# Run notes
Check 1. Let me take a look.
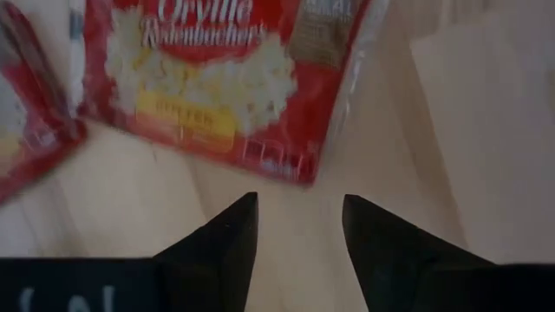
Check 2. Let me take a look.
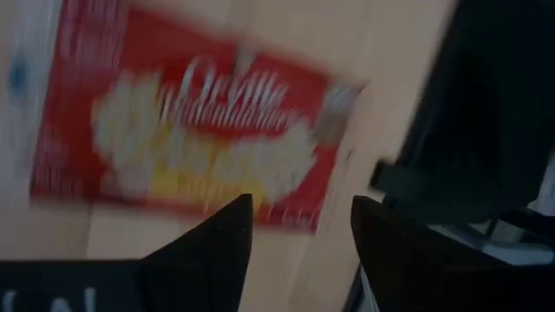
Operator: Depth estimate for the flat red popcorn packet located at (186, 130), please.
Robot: About 15.7 centimeters.
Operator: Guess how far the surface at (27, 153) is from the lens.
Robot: About 14.0 centimeters.
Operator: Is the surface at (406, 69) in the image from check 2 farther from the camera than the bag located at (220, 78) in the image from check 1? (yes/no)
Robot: Yes.
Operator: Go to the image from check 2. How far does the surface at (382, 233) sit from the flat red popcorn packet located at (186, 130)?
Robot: About 11.8 centimeters.
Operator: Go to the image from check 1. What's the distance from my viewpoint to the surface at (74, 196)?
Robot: About 21.4 centimeters.
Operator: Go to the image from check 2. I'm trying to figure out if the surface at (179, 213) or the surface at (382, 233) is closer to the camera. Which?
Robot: The surface at (382, 233).
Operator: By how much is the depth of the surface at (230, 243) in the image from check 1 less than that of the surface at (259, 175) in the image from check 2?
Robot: 11.5 centimeters.
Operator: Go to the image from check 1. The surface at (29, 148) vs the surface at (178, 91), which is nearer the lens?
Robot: The surface at (178, 91).
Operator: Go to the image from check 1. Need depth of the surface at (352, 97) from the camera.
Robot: About 14.9 centimeters.
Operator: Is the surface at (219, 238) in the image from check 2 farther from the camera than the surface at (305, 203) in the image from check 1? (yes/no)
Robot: No.
